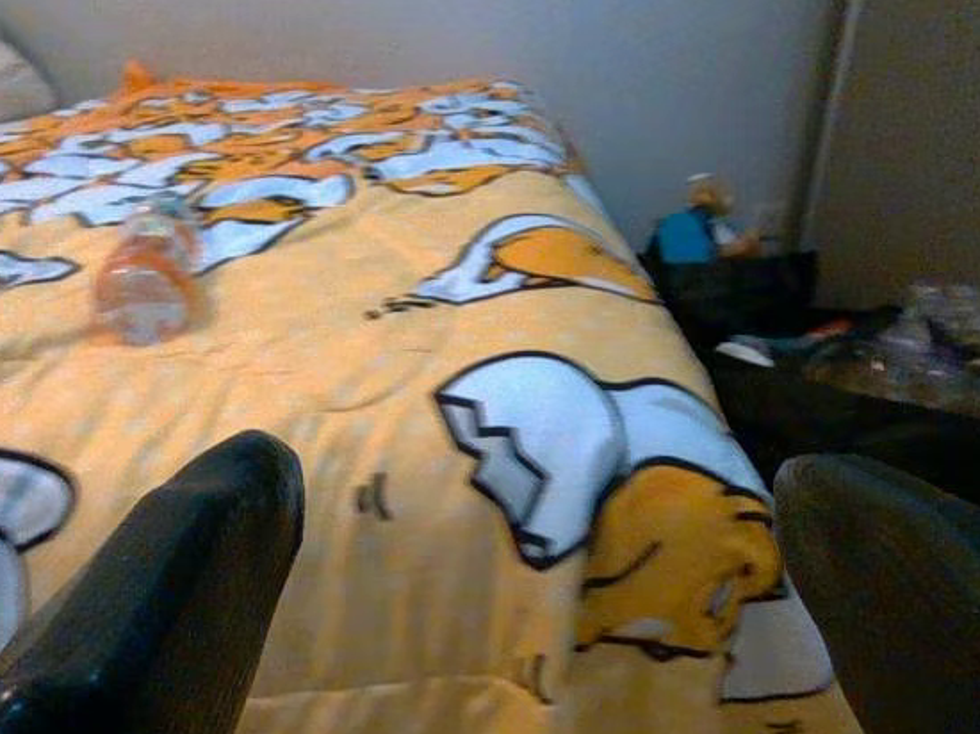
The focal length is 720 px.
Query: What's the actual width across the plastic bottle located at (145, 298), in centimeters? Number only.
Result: 5.5
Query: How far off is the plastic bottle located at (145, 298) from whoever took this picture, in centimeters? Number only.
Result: 43.5
